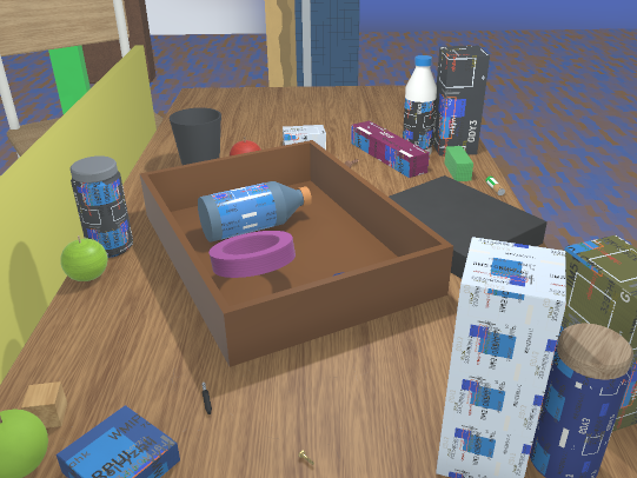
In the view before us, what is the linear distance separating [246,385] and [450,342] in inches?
9.56

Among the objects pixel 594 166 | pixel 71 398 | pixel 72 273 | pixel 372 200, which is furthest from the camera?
pixel 594 166

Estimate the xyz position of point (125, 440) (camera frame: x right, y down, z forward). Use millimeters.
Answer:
(-179, 187, 572)

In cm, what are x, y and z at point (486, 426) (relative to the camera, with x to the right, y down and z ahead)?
(14.2, 15.8, 52.0)

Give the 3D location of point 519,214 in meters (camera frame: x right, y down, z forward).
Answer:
(0.297, -0.036, 0.913)

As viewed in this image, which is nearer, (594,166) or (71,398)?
(71,398)

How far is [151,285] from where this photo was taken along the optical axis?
2.734 feet

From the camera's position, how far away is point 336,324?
2.425 ft

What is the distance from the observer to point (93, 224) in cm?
85.9

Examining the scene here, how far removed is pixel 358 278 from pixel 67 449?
349 millimetres

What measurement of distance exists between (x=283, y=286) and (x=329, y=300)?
0.400 feet

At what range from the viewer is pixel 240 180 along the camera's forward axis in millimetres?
1040

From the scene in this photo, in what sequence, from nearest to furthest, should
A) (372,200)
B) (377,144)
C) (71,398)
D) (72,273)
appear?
(71,398) < (72,273) < (372,200) < (377,144)

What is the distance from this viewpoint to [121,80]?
137.7 centimetres

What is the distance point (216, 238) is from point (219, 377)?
273mm

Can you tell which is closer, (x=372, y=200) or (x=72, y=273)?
(x=72, y=273)

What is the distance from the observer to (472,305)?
0.465 meters

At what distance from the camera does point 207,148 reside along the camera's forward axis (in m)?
1.086

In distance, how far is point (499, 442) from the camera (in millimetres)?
524

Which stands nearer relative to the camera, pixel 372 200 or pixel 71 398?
pixel 71 398

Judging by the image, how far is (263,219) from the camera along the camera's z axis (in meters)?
0.918

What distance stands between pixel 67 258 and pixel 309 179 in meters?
0.446

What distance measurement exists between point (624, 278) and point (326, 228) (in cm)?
48.5
